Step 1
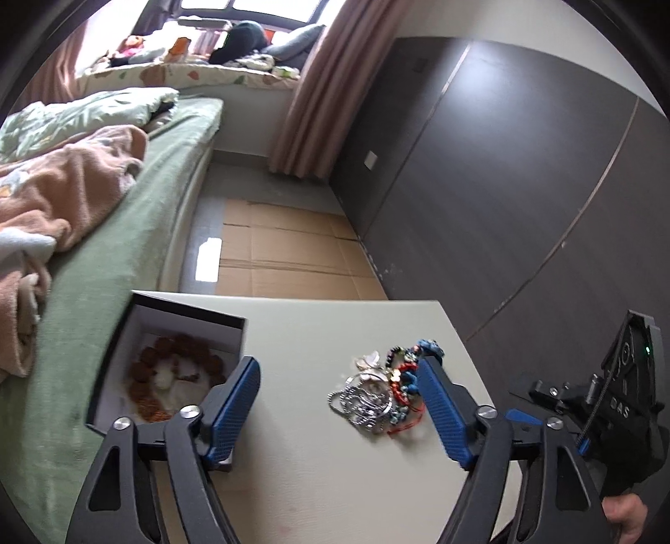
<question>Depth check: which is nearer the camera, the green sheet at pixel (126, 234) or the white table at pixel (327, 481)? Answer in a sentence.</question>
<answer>The white table is in front.</answer>
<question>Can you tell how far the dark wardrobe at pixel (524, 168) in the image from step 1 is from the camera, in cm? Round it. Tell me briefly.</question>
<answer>53 cm.</answer>
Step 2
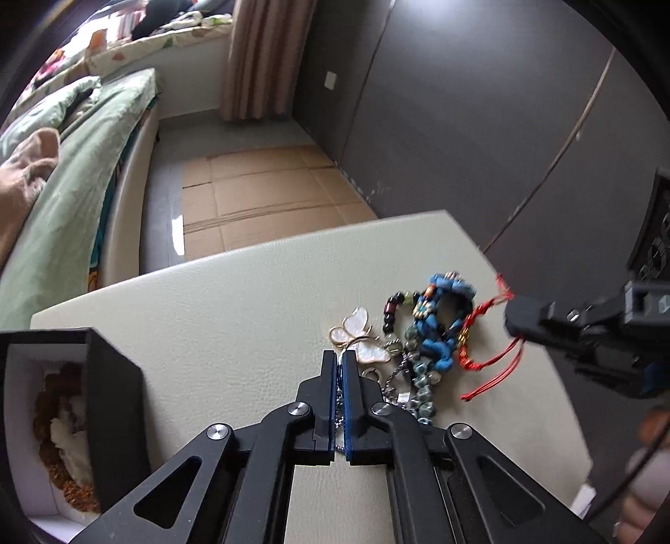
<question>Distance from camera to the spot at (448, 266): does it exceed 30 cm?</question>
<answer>No.</answer>
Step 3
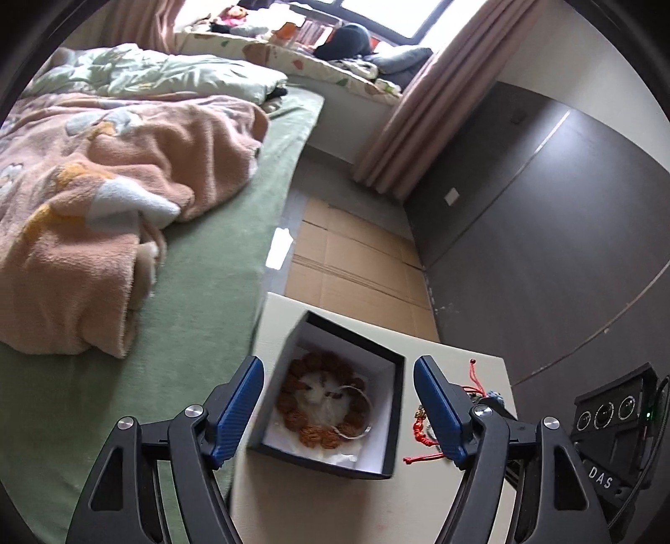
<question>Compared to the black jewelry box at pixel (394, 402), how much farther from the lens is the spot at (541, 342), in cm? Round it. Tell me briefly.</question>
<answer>About 40 cm.</answer>
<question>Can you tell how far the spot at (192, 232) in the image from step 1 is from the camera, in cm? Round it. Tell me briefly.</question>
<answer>Depth: 93 cm.</answer>
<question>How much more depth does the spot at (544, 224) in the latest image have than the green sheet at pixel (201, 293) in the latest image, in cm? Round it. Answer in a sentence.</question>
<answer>I'd say 45 cm.</answer>
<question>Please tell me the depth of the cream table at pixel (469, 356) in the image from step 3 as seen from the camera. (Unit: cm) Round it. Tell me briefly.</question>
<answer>Roughly 37 cm from the viewpoint.</answer>
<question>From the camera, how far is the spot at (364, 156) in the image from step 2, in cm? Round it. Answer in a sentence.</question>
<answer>I'd say 90 cm.</answer>
